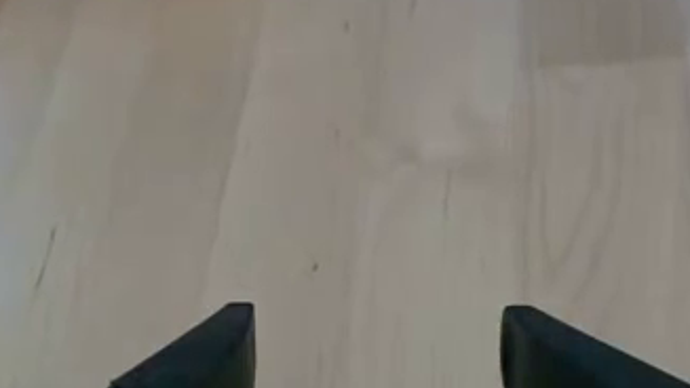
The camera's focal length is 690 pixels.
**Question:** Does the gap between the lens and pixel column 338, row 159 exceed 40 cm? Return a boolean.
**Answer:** False

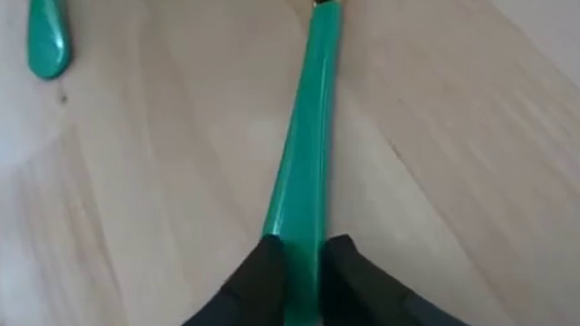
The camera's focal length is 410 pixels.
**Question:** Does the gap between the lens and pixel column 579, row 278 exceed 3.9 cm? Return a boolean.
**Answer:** True

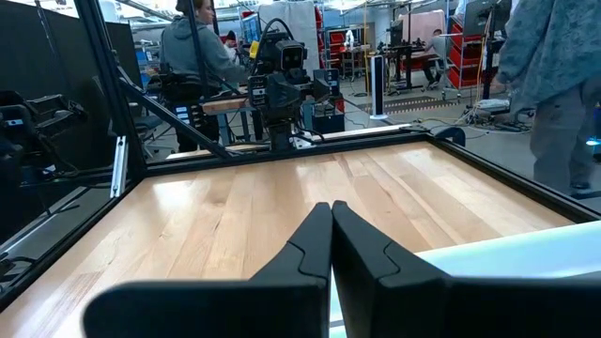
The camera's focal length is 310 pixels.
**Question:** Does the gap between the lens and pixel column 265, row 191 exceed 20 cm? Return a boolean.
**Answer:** True

